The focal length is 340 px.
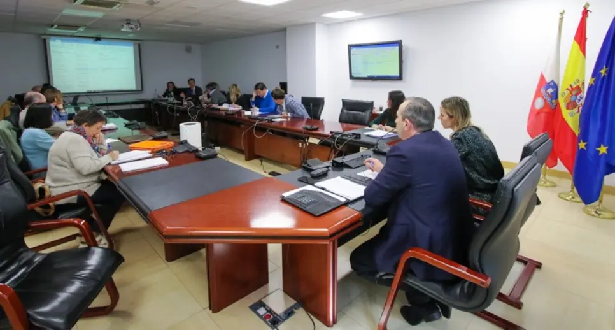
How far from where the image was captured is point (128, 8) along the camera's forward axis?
5094 millimetres

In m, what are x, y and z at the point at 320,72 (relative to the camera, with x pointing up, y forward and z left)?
(1.84, 6.87, -0.26)

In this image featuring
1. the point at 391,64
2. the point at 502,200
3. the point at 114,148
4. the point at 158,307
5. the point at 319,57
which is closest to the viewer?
the point at 502,200

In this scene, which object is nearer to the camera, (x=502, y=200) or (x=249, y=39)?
(x=502, y=200)

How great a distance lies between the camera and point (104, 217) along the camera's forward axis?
2510mm

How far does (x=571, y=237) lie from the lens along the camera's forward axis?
2723 millimetres

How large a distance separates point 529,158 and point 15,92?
10331mm

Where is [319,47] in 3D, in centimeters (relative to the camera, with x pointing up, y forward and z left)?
(231, 675, -24)

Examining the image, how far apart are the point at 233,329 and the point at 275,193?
0.72 m

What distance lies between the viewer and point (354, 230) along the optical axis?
1.75m

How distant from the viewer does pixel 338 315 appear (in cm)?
182

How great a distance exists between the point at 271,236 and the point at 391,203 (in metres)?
0.59

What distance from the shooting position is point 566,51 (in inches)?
157

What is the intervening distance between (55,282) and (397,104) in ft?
10.7

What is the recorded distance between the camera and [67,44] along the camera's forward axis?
27.5 ft

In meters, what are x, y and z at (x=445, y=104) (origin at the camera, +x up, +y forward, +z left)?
(0.40, 2.27, -0.92)

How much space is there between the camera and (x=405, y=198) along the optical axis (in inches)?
58.2

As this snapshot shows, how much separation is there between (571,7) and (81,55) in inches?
389

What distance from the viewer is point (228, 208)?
1.53 metres

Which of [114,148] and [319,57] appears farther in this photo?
[319,57]

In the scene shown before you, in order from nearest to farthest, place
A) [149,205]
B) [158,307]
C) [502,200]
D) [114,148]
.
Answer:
[502,200] < [149,205] < [158,307] < [114,148]

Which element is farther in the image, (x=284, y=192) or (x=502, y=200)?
(x=284, y=192)

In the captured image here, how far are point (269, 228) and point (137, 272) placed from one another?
4.61 ft
